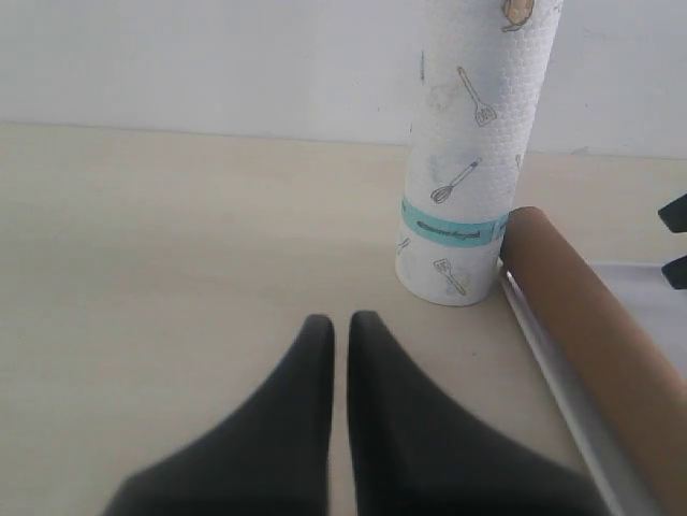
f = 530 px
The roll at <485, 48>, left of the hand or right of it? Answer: Hmm, right.
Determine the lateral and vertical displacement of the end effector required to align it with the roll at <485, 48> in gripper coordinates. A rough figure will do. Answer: Go 8 cm to the right and 6 cm up.
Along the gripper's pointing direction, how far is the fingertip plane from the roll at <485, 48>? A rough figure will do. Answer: 23 cm ahead.
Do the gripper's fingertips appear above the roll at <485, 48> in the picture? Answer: No.
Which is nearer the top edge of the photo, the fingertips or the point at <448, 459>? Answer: The fingertips are closer to the top edge than the point at <448, 459>.
